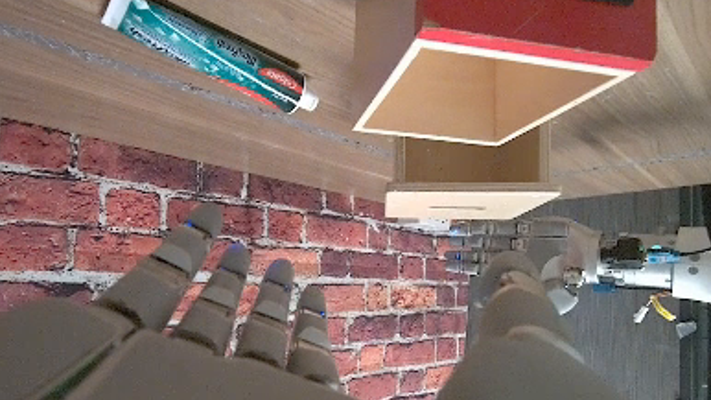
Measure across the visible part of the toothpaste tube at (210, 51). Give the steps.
Actual size ≈ 18.1 cm
Edges: (110, 2), (316, 104)
Apparent size = sqrt((316 - 110)^2 + (104 - 2)^2) = 230 px
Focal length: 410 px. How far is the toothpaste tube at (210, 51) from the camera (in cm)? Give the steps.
Depth = focal length * actual size / apparent size = 410 * 18.1 / 230 = 32.3 cm
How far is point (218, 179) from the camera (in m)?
0.73
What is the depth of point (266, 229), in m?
0.80
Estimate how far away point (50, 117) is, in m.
0.53
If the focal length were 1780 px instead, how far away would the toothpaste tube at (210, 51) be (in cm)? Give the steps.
Depth = focal length * actual size / apparent size = 1780 * 18.1 / 230 = 140.1 cm
